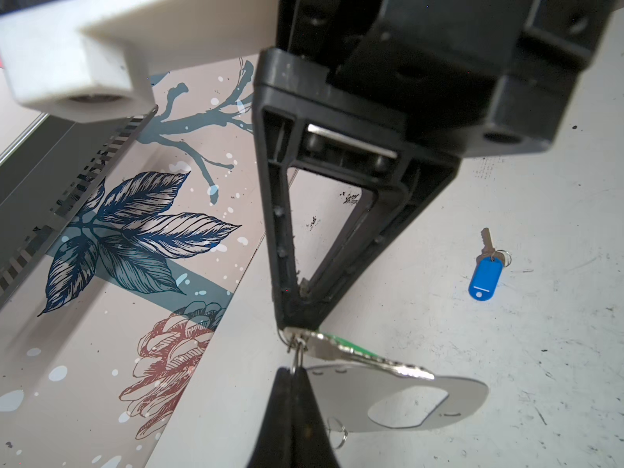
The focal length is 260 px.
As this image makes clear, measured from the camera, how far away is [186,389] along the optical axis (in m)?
0.508

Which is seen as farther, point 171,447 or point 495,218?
point 171,447

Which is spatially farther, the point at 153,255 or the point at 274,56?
the point at 153,255

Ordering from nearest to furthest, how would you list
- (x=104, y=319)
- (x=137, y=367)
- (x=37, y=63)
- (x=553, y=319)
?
(x=37, y=63), (x=553, y=319), (x=104, y=319), (x=137, y=367)

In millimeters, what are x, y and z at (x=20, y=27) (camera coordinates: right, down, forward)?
(-74, -49, 59)

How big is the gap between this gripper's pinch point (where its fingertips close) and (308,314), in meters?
0.022

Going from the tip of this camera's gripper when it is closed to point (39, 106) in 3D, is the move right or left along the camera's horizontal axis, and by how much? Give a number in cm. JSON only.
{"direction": "left", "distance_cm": 7.0}

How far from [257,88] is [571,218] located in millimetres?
357

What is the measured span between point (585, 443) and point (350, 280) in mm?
251

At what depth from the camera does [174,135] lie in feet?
1.703

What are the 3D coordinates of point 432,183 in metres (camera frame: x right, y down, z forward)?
(0.037, -0.015, 0.085)

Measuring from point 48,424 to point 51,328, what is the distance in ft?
0.483

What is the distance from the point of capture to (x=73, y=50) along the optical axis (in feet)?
0.206

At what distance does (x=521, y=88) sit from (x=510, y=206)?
0.336 meters

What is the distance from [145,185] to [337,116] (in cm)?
53.7

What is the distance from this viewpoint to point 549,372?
0.243 m

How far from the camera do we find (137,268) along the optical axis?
1.584 feet

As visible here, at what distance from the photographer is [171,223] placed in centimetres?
52.2

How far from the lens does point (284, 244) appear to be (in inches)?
3.57

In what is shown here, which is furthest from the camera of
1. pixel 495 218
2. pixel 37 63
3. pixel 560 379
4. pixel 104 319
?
pixel 104 319

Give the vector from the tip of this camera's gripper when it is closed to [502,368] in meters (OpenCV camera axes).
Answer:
(0.181, 0.067, 0.165)

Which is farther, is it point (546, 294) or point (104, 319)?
point (104, 319)

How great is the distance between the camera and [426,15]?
53mm

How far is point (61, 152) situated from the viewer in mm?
279

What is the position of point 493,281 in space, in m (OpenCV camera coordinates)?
(0.190, 0.047, 0.298)

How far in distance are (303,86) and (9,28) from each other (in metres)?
0.076

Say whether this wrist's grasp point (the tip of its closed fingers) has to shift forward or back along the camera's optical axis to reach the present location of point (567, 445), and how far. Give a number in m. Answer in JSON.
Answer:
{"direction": "forward", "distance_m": 0.122}
